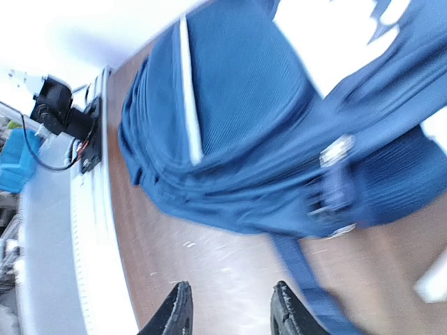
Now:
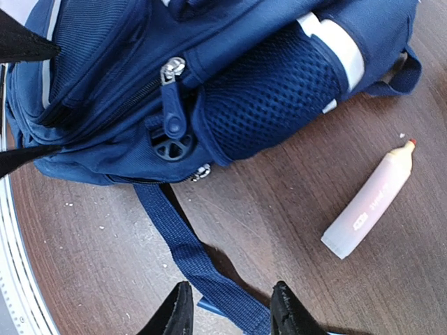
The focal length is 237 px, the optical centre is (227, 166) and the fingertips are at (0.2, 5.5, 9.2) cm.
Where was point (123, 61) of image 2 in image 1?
[283, 134]
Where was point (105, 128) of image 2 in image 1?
[255, 186]
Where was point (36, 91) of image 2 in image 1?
[178, 141]
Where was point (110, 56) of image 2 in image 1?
[271, 131]
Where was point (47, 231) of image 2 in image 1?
[156, 264]
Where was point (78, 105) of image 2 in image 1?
[230, 164]
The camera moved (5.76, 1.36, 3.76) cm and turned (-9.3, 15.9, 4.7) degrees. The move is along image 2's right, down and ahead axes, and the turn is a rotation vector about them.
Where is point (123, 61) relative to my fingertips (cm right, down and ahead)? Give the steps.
In image 1: (283, 134)
Lens distortion: too large to triangulate
Depth ≈ 12.5 cm
Right of the camera ≈ -6.3 cm
Down from the camera ≈ -6.4 cm
From the fingertips = (right, down, depth) − fingertips = (-6.3, -6.4, 12.5) − (0.2, 5.5, 9.2) = (-6.5, -11.9, 3.3) cm
Would closing now pinch that exact spot? no
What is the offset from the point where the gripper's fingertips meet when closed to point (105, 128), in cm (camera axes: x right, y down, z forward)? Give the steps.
In image 1: (255, 186)
Lens distortion: too large to triangulate
Depth ≈ 14.5 cm
Right of the camera ≈ -8.3 cm
Down from the camera ≈ -2.6 cm
From the fingertips = (right, down, depth) − fingertips = (-8.3, -2.6, 14.5) − (0.2, 5.5, 9.2) = (-8.5, -8.1, 5.3) cm
Would closing now pinch that exact spot? no
